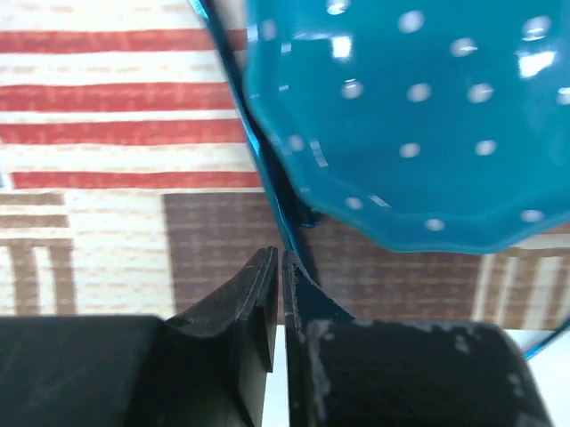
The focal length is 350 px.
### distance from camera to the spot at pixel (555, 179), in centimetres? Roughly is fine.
Roughly 17 centimetres.

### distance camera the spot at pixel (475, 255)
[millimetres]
Roughly 202 millimetres.

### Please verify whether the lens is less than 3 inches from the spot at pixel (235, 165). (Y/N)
N.

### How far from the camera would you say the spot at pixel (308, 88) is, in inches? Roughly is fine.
Roughly 6 inches.

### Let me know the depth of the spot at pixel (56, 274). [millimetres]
Roughly 211 millimetres.

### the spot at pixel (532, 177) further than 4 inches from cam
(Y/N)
Y.

